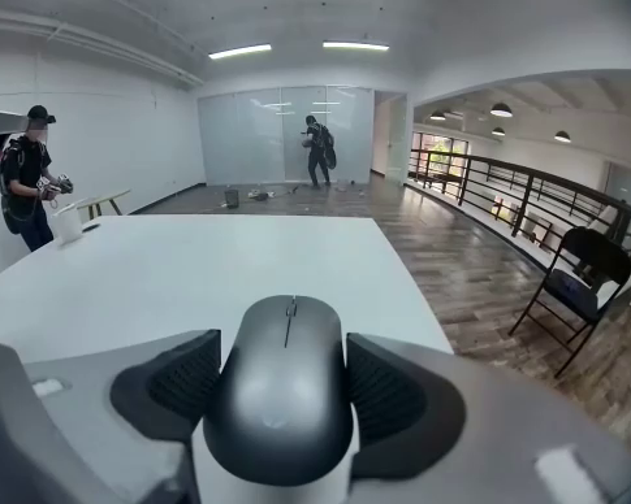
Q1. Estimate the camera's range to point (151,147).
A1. 248 cm

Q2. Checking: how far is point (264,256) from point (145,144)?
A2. 390 cm

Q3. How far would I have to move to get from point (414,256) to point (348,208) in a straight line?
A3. 139 cm

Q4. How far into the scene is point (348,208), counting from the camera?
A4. 284 cm

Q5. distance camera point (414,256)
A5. 170 cm

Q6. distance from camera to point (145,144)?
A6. 232 cm

